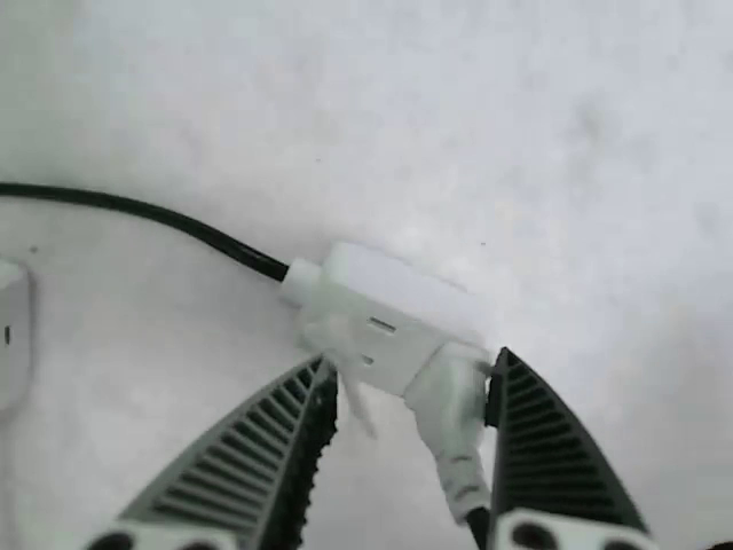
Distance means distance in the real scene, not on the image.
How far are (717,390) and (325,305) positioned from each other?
116mm

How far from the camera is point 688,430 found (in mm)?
159

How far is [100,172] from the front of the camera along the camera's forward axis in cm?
12.2

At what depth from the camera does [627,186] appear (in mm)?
119

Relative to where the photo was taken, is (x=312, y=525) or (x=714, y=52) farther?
(x=312, y=525)

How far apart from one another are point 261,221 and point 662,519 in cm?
17.3

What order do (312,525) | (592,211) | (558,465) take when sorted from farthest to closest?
(312,525) → (592,211) → (558,465)

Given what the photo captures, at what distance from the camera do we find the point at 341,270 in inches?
5.22

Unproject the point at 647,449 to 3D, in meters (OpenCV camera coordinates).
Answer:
(0.092, 0.057, 0.164)

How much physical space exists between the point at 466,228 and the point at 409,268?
1.9 cm

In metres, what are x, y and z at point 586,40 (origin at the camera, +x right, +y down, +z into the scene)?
(0.046, -0.045, 0.103)

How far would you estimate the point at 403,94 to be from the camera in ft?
0.359

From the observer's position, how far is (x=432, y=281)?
0.136m

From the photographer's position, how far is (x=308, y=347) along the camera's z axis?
0.482 ft

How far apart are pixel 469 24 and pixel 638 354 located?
0.329 feet

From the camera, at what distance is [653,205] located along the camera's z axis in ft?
0.398

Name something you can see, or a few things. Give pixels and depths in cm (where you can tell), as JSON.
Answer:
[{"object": "socket", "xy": [369, 307], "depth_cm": 13.6}, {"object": "plug", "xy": [454, 405]}]
